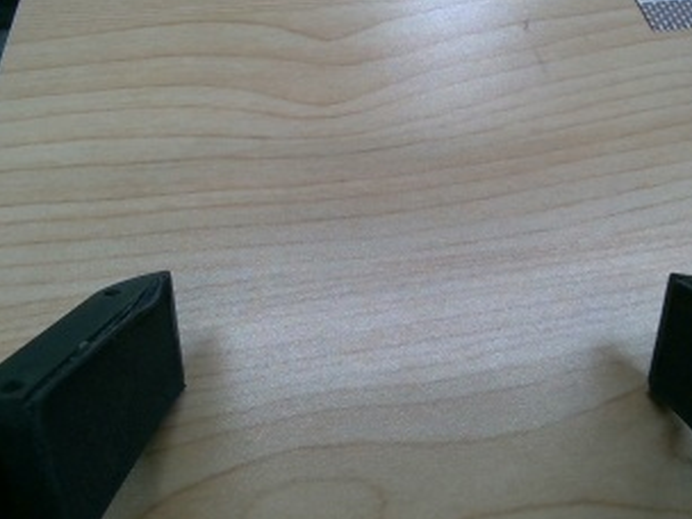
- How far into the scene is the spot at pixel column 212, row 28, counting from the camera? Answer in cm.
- About 14.5 cm
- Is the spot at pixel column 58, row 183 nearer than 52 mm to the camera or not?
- No
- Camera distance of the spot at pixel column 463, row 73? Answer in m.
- About 0.133 m
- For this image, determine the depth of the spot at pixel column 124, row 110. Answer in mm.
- About 131 mm
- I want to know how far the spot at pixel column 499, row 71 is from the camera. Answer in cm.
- About 13.2 cm
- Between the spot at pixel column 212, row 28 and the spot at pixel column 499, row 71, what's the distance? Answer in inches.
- About 3.2 in
